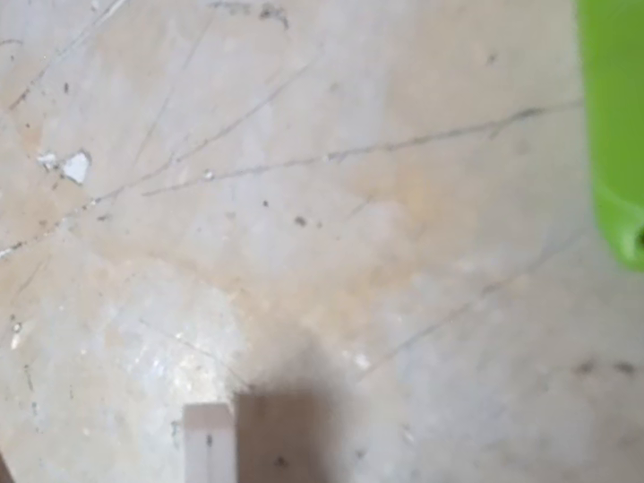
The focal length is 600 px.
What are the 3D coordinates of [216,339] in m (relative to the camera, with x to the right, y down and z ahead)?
(-0.019, 0.016, 0.101)

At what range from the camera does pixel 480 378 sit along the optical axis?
8.5 cm

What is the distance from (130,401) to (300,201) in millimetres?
48

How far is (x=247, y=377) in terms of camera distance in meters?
0.098

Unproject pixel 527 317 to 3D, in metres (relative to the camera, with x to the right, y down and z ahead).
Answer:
(0.025, 0.010, 0.083)

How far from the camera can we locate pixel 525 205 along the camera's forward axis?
0.085m

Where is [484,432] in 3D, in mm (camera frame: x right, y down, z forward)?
(21, 24, 84)

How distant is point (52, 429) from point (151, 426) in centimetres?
2.7

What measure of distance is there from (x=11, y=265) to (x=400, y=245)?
86 mm

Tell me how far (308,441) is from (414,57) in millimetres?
54

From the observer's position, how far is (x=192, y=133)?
106 mm

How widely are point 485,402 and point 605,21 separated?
43 millimetres

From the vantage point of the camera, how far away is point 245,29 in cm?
10.4

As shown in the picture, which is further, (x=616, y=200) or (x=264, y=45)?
(x=264, y=45)

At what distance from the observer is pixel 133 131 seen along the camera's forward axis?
0.112 m

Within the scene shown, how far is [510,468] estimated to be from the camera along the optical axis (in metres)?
0.082

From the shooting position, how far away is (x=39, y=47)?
0.124 m

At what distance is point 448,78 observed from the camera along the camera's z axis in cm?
9.0

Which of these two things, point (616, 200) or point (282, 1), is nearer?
point (616, 200)

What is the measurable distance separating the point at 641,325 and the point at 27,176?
112 millimetres

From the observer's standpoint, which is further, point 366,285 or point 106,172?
point 106,172
